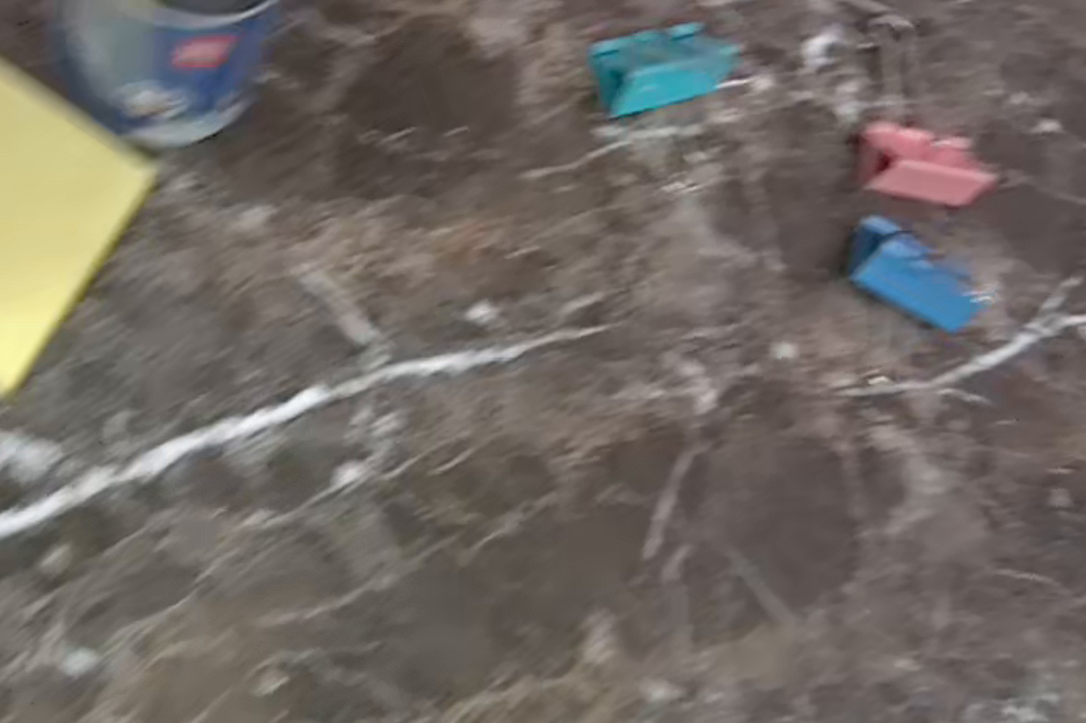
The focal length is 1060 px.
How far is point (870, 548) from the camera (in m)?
0.393
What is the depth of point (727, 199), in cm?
41.0
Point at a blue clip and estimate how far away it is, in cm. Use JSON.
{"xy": [892, 264], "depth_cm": 41.3}
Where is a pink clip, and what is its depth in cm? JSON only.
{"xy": [923, 167], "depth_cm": 42.9}
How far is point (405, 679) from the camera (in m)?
0.321
